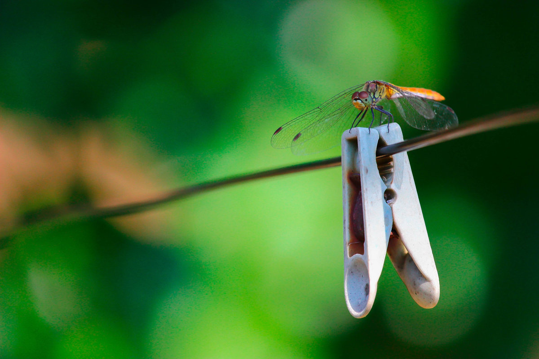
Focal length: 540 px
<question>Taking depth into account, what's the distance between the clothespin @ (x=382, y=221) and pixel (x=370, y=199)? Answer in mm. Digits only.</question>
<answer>9</answer>
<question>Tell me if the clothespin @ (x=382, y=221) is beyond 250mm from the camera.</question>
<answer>no</answer>
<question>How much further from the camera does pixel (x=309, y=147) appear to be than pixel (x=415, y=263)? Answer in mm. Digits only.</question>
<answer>80</answer>
